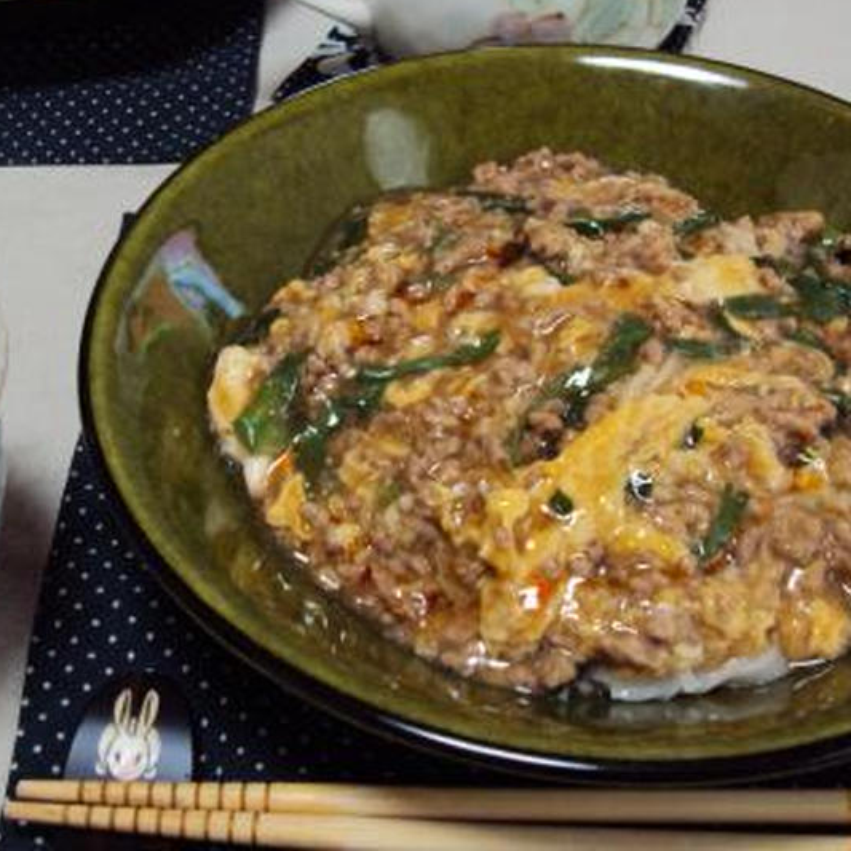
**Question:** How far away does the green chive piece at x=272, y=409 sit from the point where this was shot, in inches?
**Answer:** 21

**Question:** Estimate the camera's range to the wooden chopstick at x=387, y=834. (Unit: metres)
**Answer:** 0.46

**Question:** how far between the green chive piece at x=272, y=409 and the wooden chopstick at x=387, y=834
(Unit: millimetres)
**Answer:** 116

